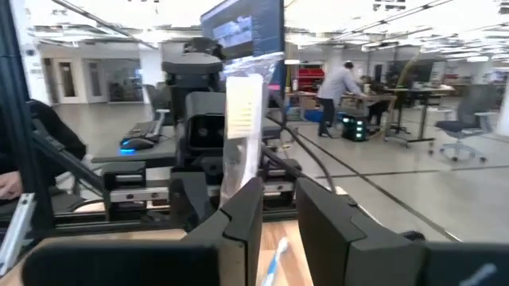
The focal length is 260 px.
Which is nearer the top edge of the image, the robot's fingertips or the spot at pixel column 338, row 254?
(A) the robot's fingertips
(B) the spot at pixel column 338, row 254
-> (A)
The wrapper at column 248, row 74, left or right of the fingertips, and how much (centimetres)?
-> Left: 1.4 cm
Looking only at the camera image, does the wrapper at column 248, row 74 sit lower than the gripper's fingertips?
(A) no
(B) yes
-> (A)
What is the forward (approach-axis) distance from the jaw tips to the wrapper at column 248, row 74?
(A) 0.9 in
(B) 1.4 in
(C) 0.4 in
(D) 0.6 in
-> (B)
